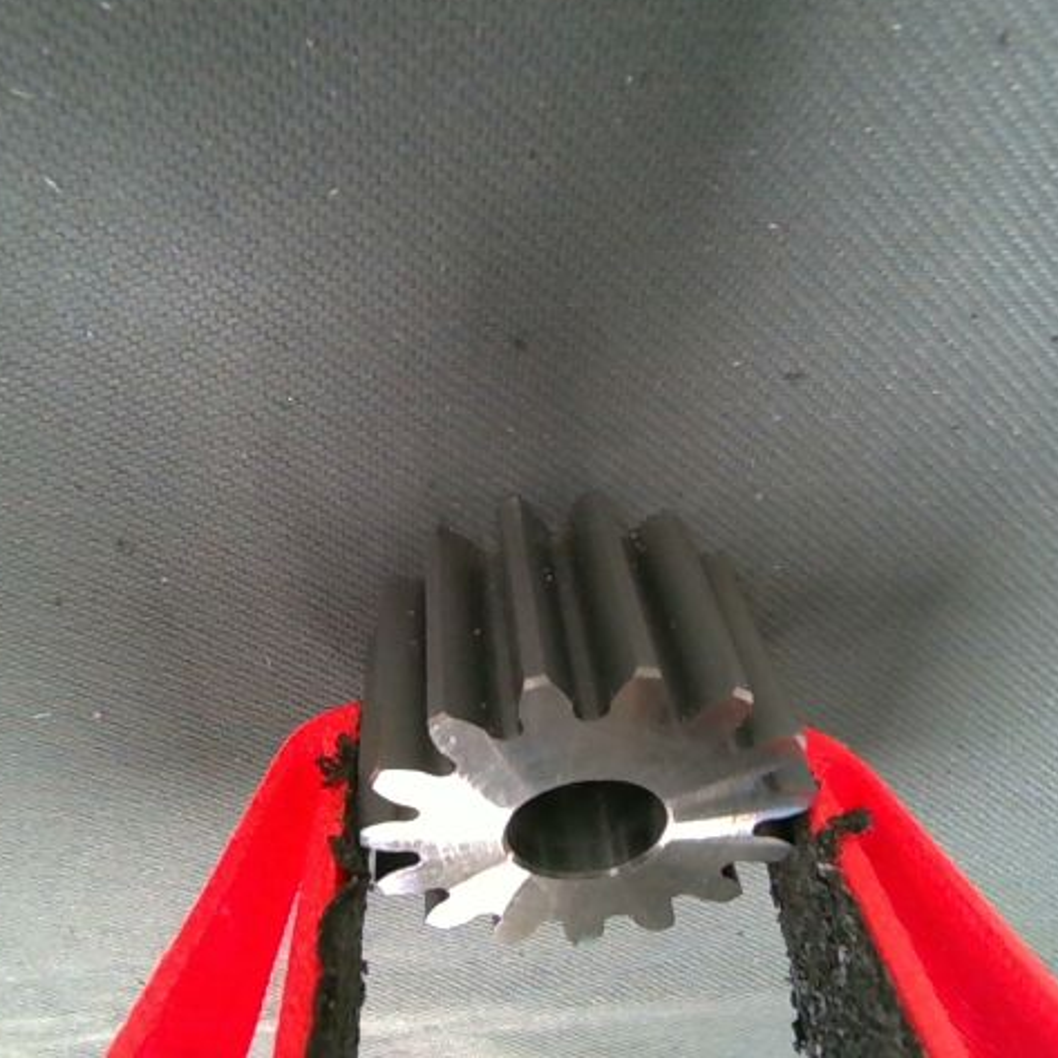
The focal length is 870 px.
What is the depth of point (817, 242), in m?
0.071
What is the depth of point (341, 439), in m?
0.080
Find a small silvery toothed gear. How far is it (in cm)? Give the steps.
Pixel: (580, 754)
Edge pixels: (362, 730), (787, 706)
Size in pixels = √((787 − 362)² + (730 − 706)²) = 426 px
True size ≈ 3.6 cm
Depth = focal length × true size ÷ size in pixels = 870 × 3.6 ÷ 426 = 7.4 cm
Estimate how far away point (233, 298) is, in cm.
7.1
